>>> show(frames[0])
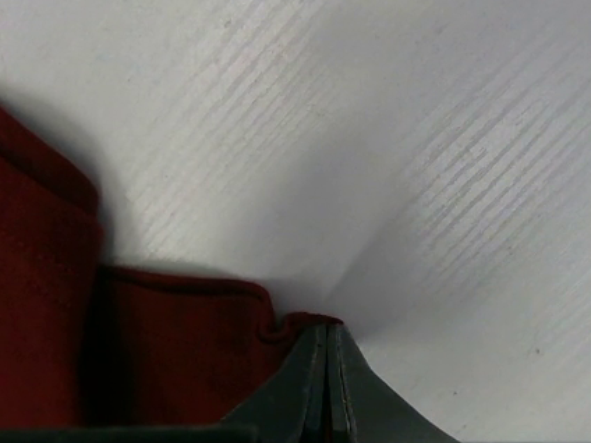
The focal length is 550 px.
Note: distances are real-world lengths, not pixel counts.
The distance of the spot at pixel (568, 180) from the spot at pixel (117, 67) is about 4.4 in.
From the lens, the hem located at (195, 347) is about 5.9 in away.
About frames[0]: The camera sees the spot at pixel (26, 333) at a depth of 5.8 in.
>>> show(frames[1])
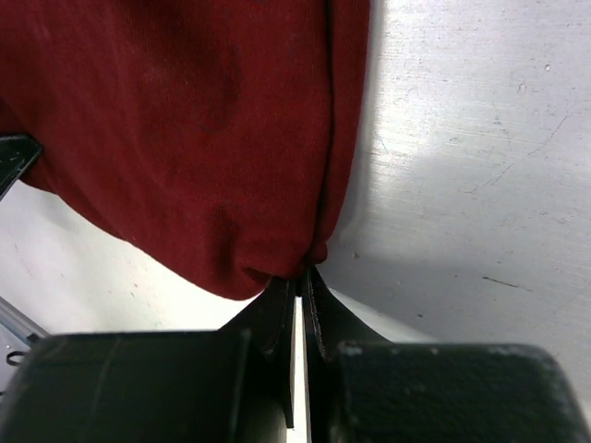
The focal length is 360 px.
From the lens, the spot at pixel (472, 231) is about 4.2 in away.
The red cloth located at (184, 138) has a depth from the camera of 5.6 in.
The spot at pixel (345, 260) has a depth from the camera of 5.5 in.
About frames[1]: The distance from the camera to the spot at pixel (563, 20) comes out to 3.0 in.
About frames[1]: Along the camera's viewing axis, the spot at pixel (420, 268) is 4.8 in out.
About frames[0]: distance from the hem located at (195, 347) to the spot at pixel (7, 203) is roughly 2.3 in
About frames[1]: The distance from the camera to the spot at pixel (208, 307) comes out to 8.3 in.
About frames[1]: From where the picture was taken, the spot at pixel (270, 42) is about 4.3 in away.
